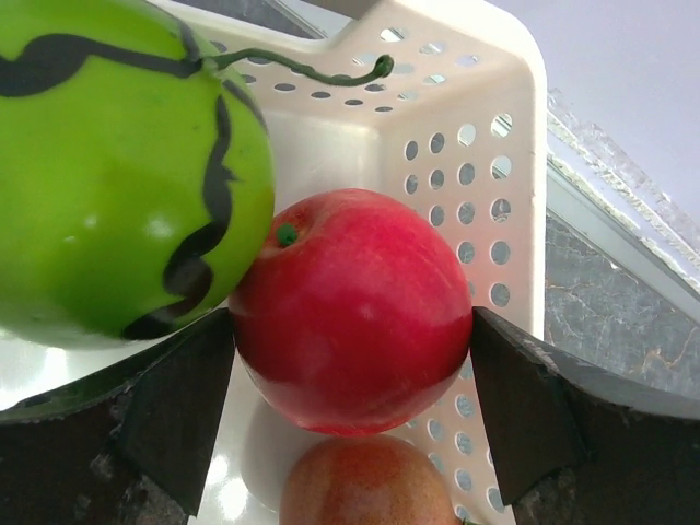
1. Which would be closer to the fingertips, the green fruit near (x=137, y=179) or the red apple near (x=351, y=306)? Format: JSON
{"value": "red apple"}
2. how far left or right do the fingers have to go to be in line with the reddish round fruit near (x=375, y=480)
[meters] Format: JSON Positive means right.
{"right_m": 0.009}
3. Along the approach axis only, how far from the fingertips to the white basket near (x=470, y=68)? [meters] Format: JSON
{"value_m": 0.062}
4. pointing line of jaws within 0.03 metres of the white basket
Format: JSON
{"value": false}
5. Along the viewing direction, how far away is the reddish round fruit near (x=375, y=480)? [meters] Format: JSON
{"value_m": 0.147}
